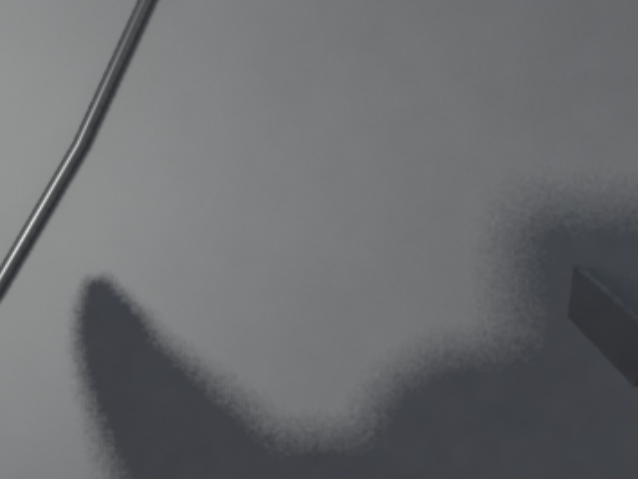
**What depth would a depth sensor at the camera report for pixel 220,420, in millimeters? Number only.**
182

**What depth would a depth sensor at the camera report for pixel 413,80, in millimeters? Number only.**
185

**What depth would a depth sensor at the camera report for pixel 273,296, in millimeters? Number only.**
183

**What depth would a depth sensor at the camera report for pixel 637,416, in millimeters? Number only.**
193

